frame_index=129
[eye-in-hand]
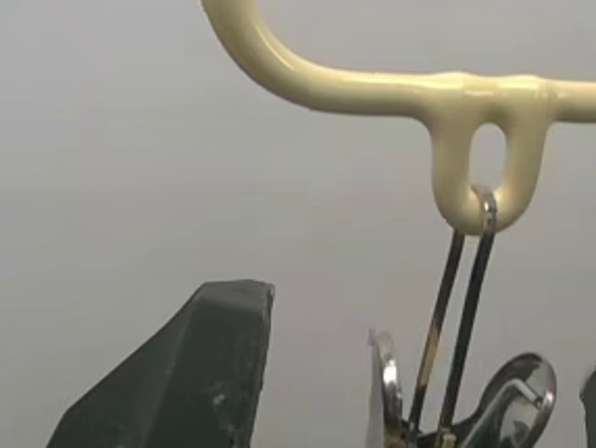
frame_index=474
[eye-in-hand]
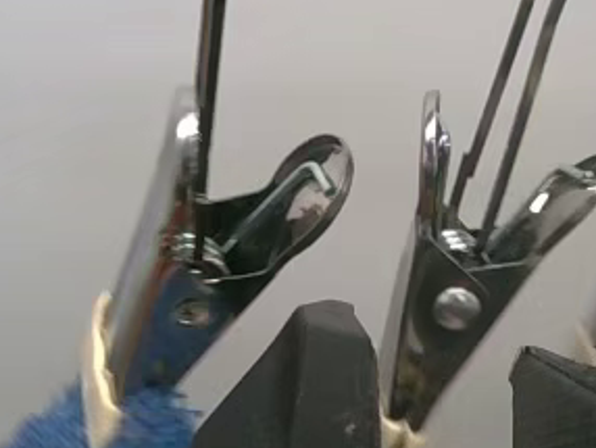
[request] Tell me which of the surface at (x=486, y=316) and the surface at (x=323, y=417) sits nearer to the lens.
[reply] surface at (x=323, y=417)
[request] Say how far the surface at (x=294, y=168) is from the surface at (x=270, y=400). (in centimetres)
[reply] 6.2
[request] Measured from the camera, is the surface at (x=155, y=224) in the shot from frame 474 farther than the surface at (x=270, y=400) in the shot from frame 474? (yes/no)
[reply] Yes.
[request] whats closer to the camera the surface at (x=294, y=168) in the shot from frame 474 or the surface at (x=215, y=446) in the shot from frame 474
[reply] surface at (x=215, y=446) in the shot from frame 474
